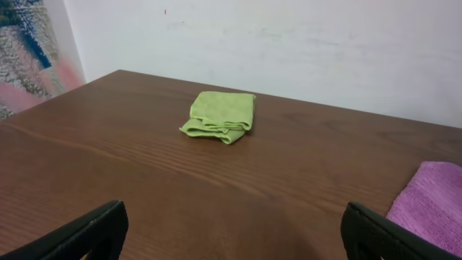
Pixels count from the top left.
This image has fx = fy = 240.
Lateral offset, tool tip to the cloth located at (433,206), in m? Leave out the unit. Count left as positive. -> -0.283
Question for the scene: gripper goes 0.08m ahead in its facing direction — is the cloth located at (433,206) still beyond it? (Y/N) -> Y.
